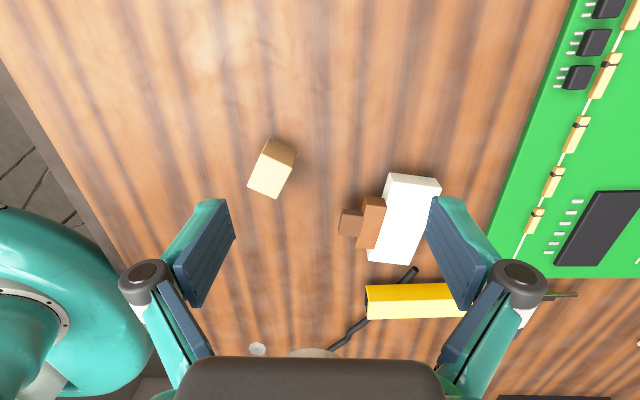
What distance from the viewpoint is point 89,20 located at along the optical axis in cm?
27.3

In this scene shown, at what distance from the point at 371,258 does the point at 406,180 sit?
125 mm

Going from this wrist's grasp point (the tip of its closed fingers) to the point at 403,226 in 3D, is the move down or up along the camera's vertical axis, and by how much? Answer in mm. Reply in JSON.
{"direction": "down", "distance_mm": 26}

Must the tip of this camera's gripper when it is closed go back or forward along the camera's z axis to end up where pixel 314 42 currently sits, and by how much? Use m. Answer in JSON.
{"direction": "forward", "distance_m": 0.141}

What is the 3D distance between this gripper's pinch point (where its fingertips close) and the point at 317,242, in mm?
294

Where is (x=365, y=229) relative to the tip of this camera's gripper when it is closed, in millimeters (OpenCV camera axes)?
(53, 29, 209)

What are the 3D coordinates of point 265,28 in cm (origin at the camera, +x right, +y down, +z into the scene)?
(-5.4, -17.0, 27.2)

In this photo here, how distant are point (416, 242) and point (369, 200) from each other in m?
0.094

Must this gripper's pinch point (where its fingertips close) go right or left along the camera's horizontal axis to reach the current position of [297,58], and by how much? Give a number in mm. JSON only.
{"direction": "left", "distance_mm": 27}

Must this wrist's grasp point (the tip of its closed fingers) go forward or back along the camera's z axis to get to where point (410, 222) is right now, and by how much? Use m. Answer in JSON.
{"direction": "forward", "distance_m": 0.212}

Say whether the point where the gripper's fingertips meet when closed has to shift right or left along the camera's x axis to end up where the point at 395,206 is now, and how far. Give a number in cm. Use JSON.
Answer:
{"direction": "right", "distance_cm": 8.9}

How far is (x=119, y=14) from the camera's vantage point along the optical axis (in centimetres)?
27.0

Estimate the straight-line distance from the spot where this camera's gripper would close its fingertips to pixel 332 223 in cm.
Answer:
26.8

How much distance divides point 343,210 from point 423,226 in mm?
106

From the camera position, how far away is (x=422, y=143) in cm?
33.1

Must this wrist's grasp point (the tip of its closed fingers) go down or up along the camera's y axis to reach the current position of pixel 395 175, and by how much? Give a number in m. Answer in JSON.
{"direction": "up", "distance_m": 0.038}

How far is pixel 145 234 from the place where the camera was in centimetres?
42.8

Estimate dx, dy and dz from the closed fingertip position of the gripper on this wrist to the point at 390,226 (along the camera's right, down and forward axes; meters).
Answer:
(0.087, 0.026, 0.217)

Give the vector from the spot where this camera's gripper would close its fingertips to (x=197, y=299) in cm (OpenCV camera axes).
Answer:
(-5.1, 3.0, -3.0)

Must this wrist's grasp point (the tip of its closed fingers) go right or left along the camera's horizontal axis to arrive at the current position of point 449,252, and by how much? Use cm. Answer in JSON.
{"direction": "right", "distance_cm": 4.7}
